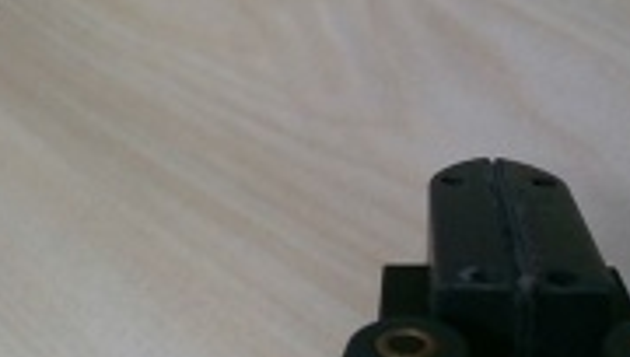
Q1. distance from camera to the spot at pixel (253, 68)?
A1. 16.7 cm

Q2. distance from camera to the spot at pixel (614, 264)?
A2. 12.8 cm

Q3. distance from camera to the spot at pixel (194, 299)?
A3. 15.2 cm

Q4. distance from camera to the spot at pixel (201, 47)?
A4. 17.3 cm

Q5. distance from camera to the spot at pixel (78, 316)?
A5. 15.9 cm

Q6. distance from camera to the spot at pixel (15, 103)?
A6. 18.4 cm

